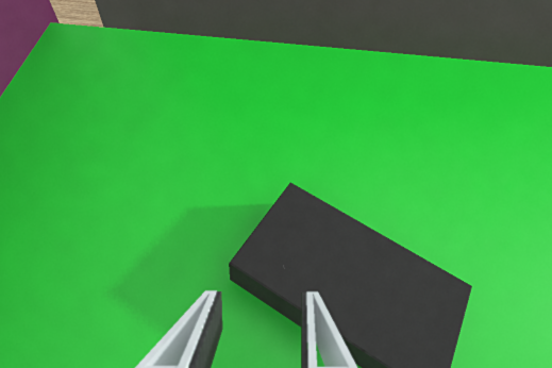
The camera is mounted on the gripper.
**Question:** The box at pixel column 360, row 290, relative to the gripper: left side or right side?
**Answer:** right

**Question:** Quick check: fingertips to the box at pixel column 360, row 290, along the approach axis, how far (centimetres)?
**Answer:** about 7.5 centimetres

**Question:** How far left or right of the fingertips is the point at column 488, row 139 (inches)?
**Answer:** right: 6.6 inches

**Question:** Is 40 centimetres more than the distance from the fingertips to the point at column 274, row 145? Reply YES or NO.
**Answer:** YES

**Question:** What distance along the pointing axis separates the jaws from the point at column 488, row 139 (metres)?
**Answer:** about 0.206 metres

